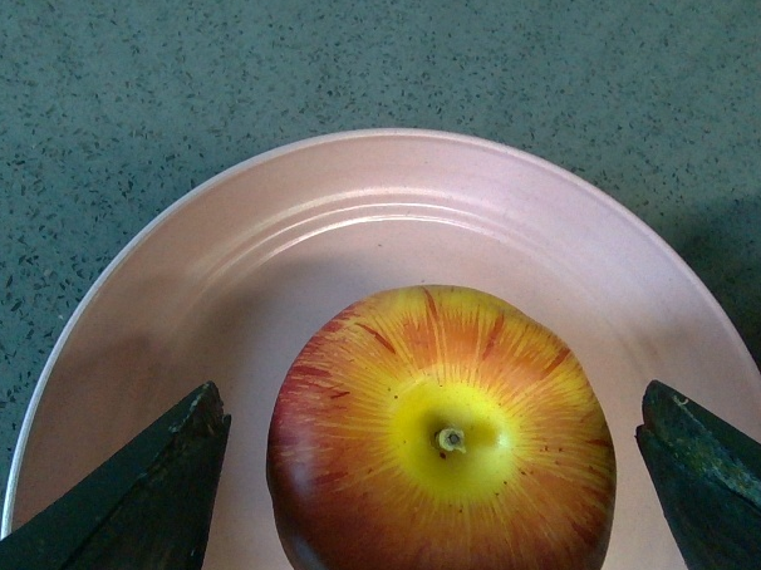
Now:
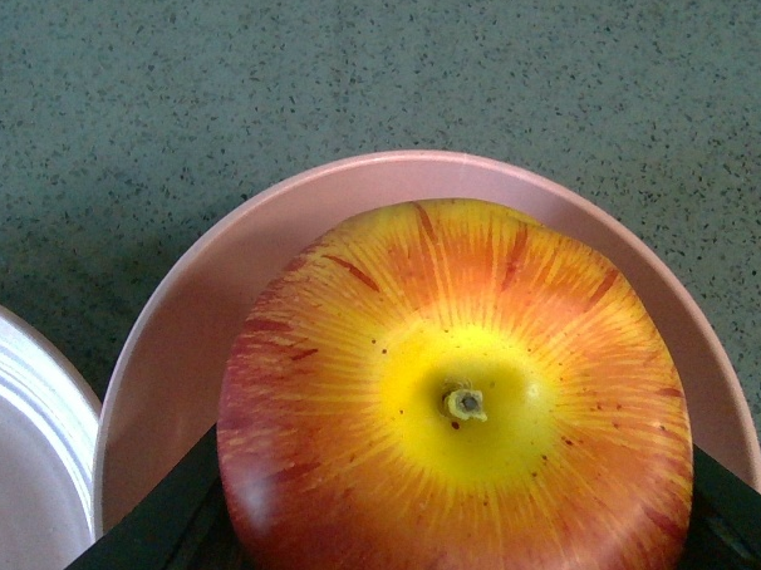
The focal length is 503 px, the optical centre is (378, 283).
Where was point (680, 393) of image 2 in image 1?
moved
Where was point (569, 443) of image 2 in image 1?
moved
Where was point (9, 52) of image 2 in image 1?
[548, 35]
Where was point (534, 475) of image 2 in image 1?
moved
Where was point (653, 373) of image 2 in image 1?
moved
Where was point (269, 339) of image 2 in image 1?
moved
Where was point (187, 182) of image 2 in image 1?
[694, 175]
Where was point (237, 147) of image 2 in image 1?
[727, 159]
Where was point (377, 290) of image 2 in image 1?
moved
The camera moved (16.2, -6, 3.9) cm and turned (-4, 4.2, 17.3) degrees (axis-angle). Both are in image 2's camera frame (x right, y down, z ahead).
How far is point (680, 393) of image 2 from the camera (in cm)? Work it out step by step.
Same point in image 1: it moved, so can't triangulate
Depth by eye ≈ 6.6 cm
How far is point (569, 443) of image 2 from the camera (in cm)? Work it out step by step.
Same point in image 1: it moved, so can't triangulate
Depth by eye ≈ 6.1 cm
